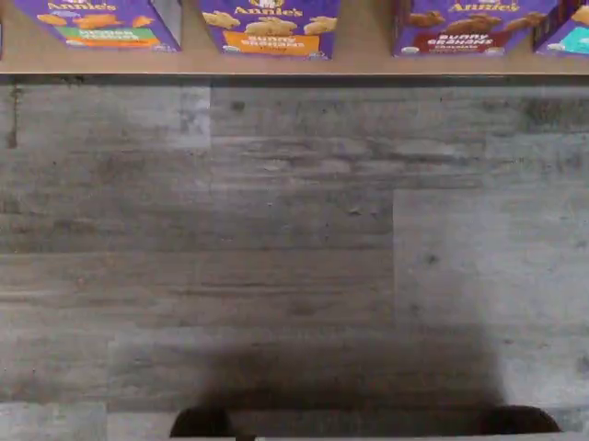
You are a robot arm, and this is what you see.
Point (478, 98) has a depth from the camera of 0.758 m.
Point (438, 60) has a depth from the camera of 0.689 m.
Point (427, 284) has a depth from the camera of 0.749 m.
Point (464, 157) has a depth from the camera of 0.755 m.
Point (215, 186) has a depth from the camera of 0.754 m.
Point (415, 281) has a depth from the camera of 0.749 m.
